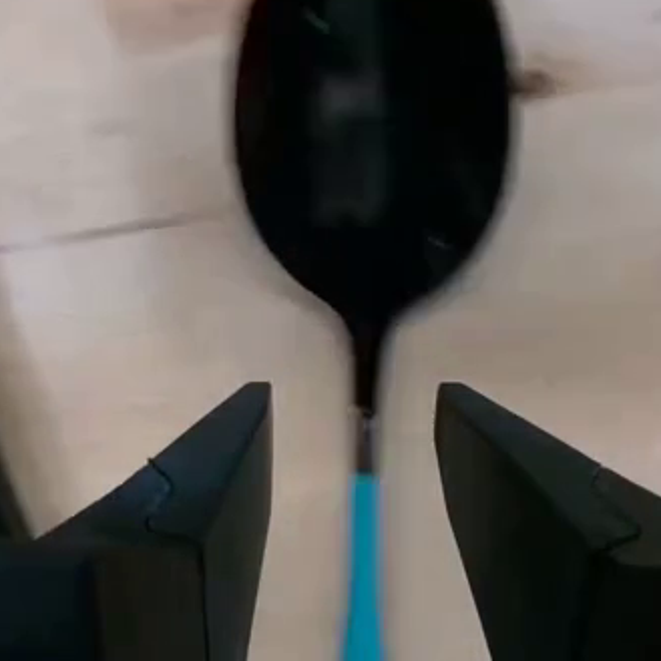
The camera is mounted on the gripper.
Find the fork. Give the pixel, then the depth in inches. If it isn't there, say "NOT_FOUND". NOT_FOUND
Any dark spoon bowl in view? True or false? True
